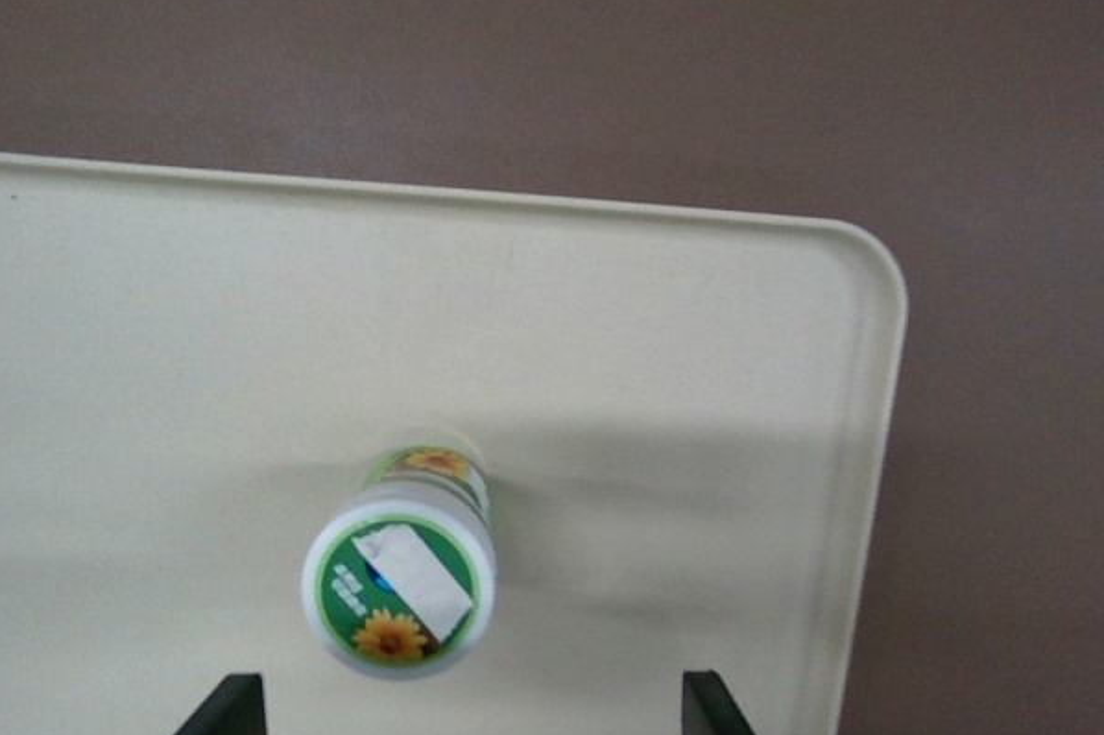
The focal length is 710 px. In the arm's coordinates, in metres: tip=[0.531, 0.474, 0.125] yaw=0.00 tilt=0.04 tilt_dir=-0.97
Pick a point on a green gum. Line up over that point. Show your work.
Green gum: pixel (399, 584)
Going straight down, the gripper lands at: (483, 596)
Error right in the picture ≈ -0.024 m
Error up in the picture ≈ 0.005 m
Picture right, in the arm's axes = (cos(yaw), sin(yaw)) = (cos(0.00), sin(0.00)) = (1.000, 0.000)
Picture up, in the arm's axes = (-sin(yaw), cos(yaw)) = (0.000, 1.000)
Move = error right × picture right + error up × picture up = -0.024 × (1.000, 0.000) + 0.005 × (0.000, 1.000) = (-0.024, 0.005) m
New position = tip + move = (0.531, 0.474) + (-0.024, 0.005) = (0.507, 0.479) m
Length of the move = √((-0.024)² + 0.005²) = 0.025 m
Lined up before the move (within 0.02 m)? 0.025 ≥ 0.02, so no
